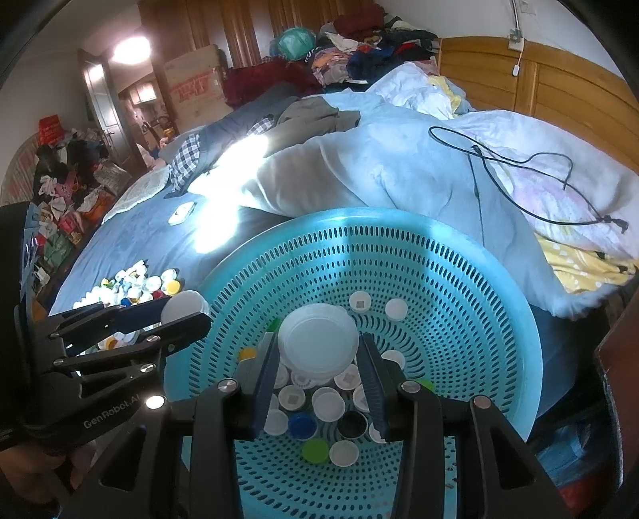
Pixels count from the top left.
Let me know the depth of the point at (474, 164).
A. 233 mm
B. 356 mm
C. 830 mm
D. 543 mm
B
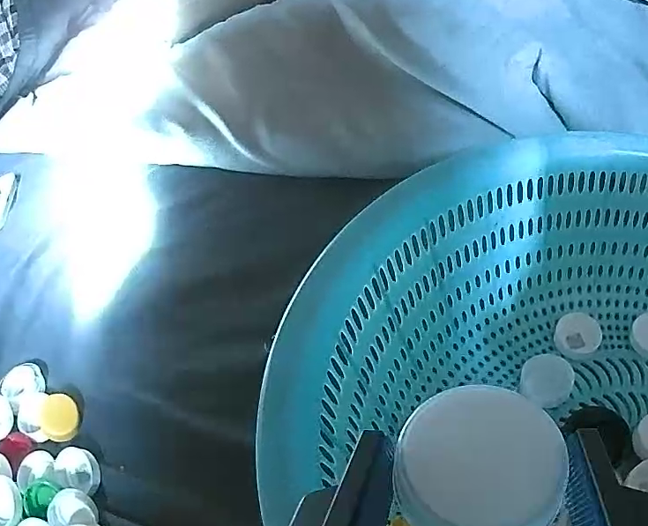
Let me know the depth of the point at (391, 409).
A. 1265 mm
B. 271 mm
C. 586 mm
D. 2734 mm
B
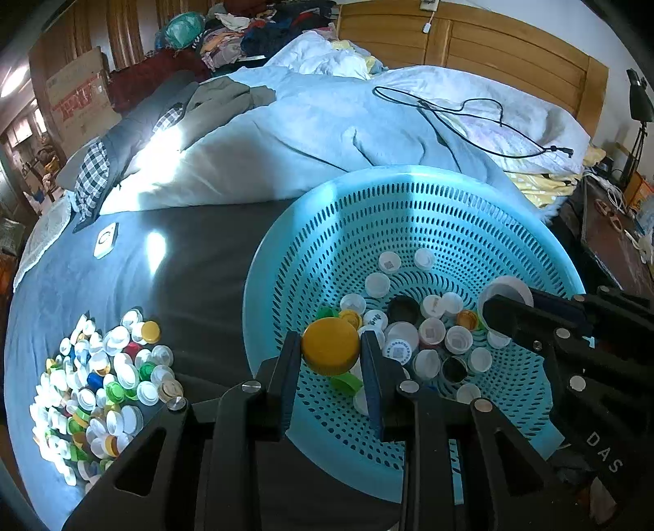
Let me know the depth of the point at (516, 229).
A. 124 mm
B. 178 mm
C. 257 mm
C
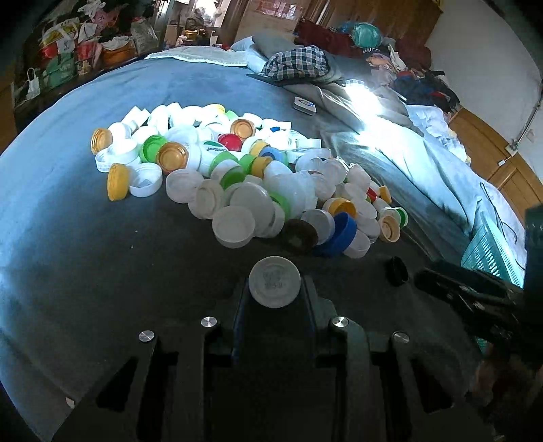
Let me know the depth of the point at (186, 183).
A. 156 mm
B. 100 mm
A
